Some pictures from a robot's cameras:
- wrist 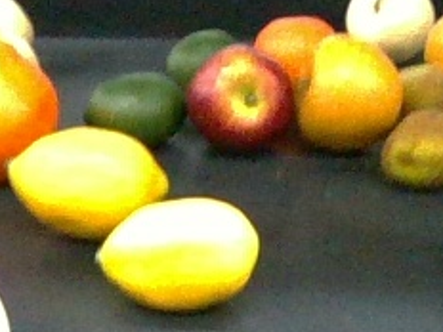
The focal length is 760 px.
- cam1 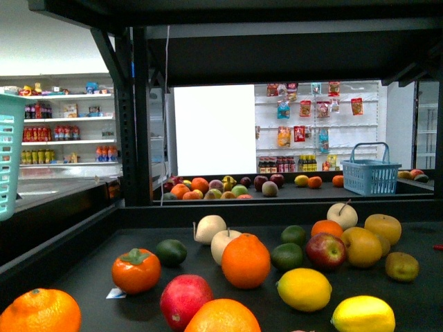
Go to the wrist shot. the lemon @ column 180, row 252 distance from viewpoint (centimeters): 38.3
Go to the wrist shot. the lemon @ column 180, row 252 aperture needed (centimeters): 5.9
